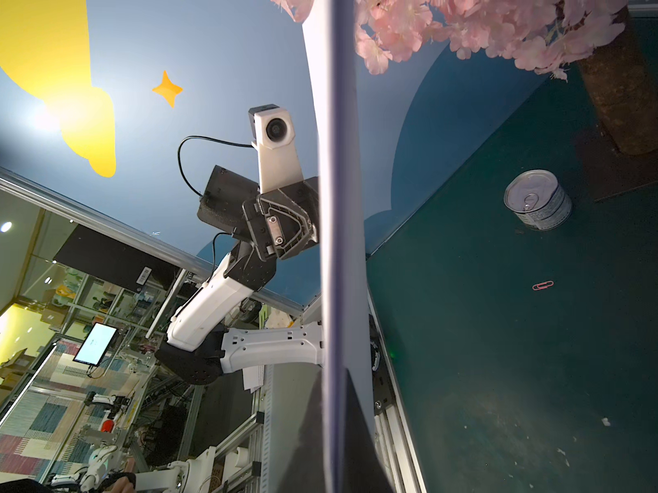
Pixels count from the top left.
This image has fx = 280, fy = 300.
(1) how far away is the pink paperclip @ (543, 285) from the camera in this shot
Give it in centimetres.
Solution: About 44.4 centimetres from the camera.
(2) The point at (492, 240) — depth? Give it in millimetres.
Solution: Estimated at 544 millimetres.
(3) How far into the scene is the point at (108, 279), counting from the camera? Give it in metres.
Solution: It's 0.847 metres away.
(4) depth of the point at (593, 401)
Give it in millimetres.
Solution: Estimated at 350 millimetres.
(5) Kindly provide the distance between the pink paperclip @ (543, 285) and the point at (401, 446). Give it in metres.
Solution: My estimate is 0.356 metres.
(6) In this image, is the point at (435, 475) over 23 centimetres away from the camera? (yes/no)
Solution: yes
